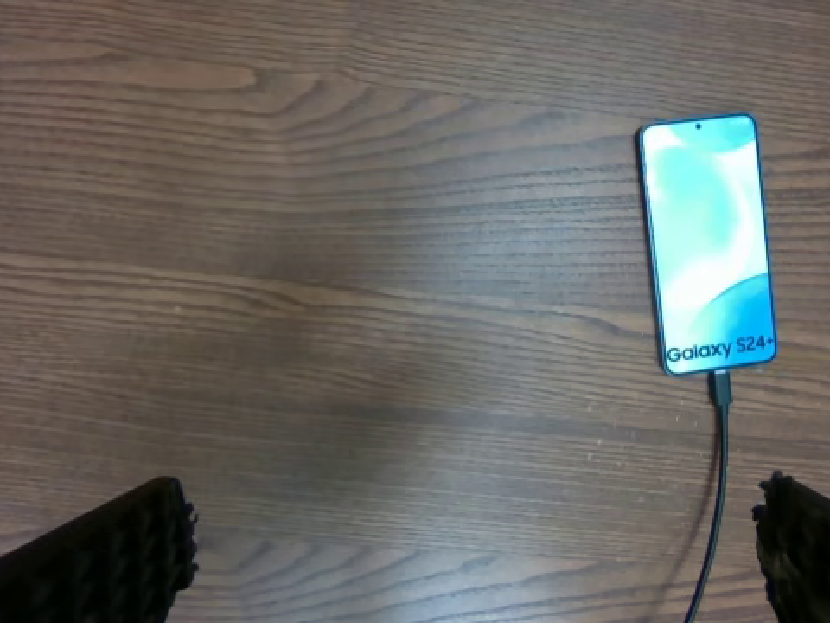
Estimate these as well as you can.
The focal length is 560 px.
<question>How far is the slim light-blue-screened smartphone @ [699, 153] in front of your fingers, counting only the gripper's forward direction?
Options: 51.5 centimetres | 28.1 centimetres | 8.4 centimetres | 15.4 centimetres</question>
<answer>28.1 centimetres</answer>
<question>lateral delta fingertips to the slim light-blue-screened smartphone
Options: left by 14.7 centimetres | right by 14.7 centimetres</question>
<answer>right by 14.7 centimetres</answer>
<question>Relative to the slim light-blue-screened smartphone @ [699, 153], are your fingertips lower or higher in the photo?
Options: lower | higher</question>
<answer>lower</answer>
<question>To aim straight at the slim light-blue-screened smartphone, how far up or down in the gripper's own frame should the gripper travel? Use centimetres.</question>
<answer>Up by 0.9 centimetres.</answer>
